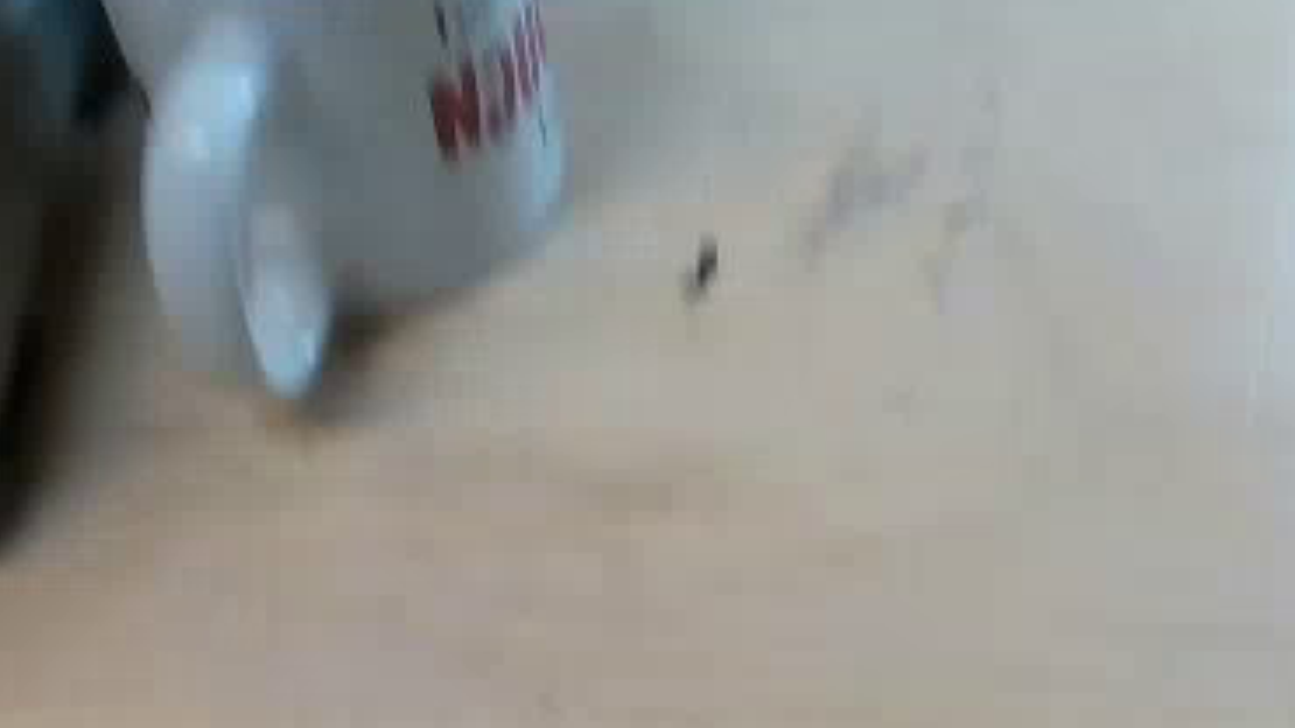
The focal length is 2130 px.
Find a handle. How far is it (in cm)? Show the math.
Position in the image: (232, 250)
Edge pixels: (192, 55), (264, 386)
Size in the image = sqrt((264 - 192)^2 + (386 - 55)^2) = 339 px
Actual size ≈ 6.0 cm
Distance = focal length * actual size / size in the image = 2130 * 6.0 / 339 = 37.7 cm
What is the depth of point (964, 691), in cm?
36.7
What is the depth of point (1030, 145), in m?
0.45
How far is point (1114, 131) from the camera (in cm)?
45.3
